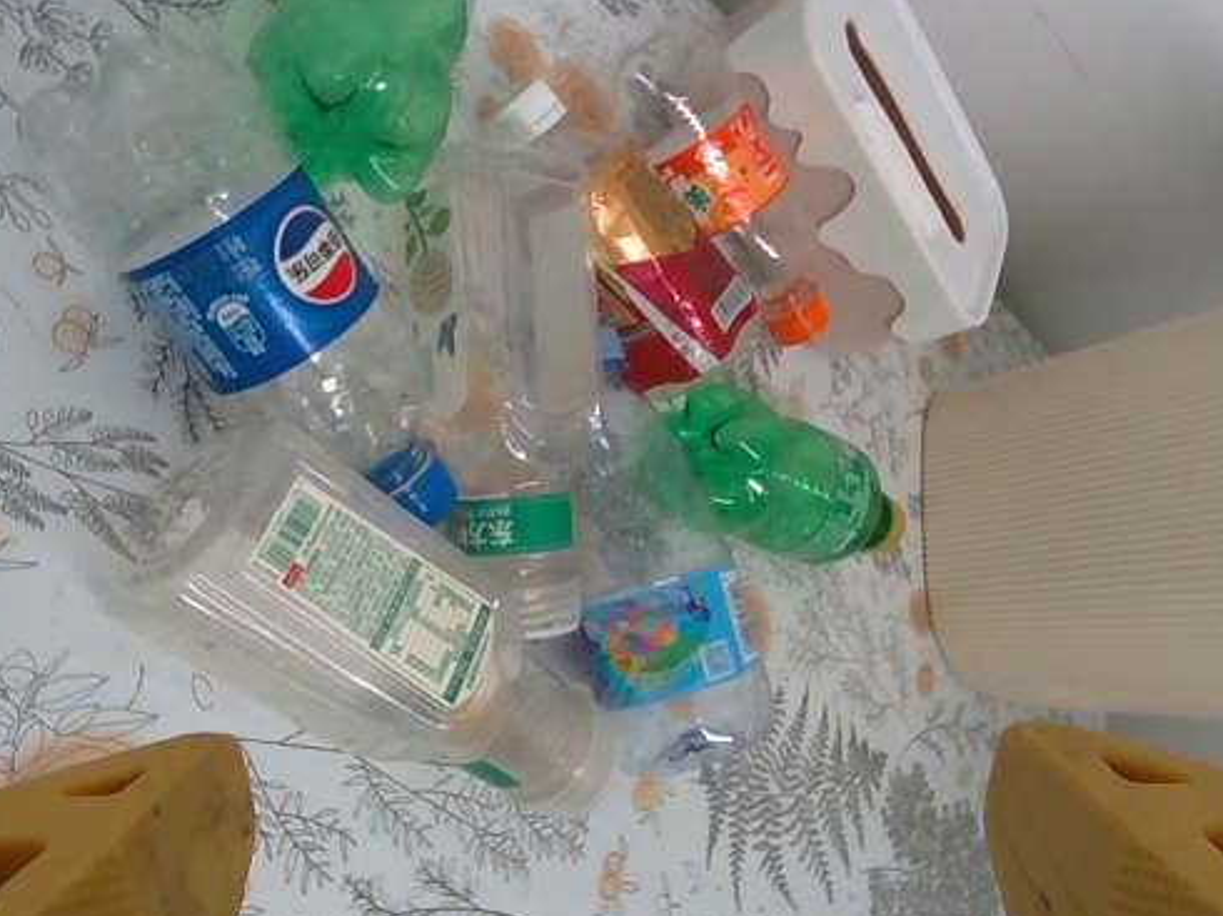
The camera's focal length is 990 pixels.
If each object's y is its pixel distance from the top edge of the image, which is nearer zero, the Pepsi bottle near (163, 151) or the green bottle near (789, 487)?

the Pepsi bottle

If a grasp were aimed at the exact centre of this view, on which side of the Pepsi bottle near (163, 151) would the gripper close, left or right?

right

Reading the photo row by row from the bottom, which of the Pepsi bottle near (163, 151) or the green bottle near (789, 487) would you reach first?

the green bottle

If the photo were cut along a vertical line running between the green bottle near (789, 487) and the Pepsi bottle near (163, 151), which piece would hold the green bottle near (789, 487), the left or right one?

right

